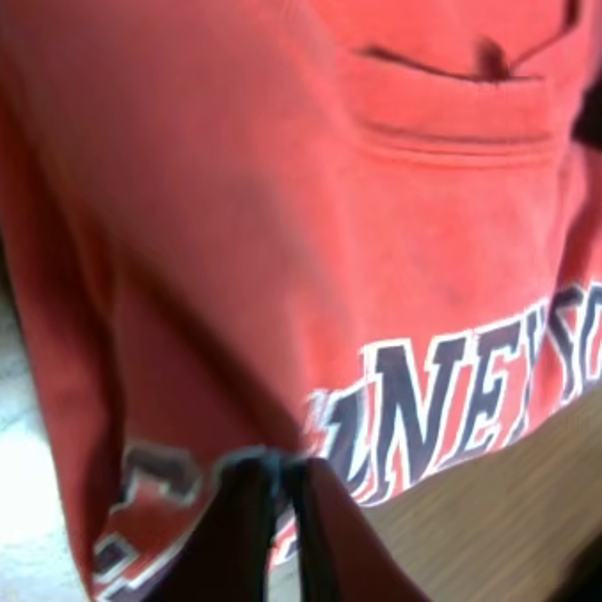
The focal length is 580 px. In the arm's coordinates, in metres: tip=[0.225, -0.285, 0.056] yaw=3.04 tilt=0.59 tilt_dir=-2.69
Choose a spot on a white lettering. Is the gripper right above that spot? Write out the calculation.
White lettering: at (475, 389)
Spot straight below the gripper: (198, 413)
Error right in the picture: about 0.092 m
Error up in the picture: about -0.012 m (measured in the arm's xy plane; from this camera angle, the point appears above the landing spot)
Picture right, in the arm's axes = (cos(yaw), sin(yaw)) = (cos(3.04), sin(3.04)) = (-0.995, 0.101)
Picture up, in the arm's axes = (-sin(yaw), cos(yaw)) = (-0.101, -0.995)
Move = error right * picture right + error up * picture up = 0.092 * (-0.995, 0.101) + (-0.012) * (-0.101, -0.995) = (-0.090, 0.021) m
Target = tip + move = (0.225, -0.285) + (-0.090, 0.021) = (0.135, -0.264) m
Length of the move = sqrt((-0.090)^2 + 0.021^2) = 0.092 m
Lined up (within 0.02 m)? 0.092 >= 0.02, so no
